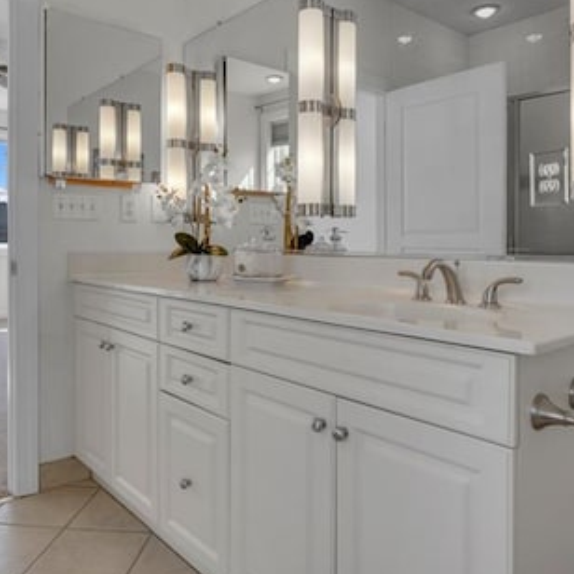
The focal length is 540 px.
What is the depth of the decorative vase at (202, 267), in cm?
210.2
